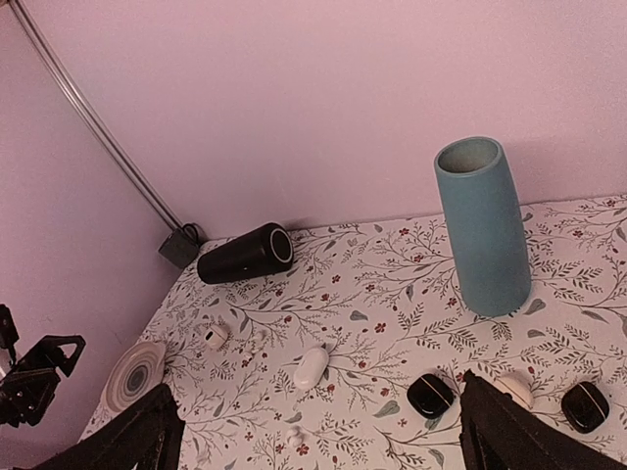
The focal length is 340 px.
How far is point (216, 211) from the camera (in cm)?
82.2
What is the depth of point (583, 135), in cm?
35.7
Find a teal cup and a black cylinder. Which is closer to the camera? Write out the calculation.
Teal cup: at (475, 183), depth ≈ 27.1 cm
Black cylinder: at (262, 252), depth ≈ 60.3 cm
Compare the depths: 27.1 < 60.3
Closer to the camera: teal cup
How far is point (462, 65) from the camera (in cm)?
37.5
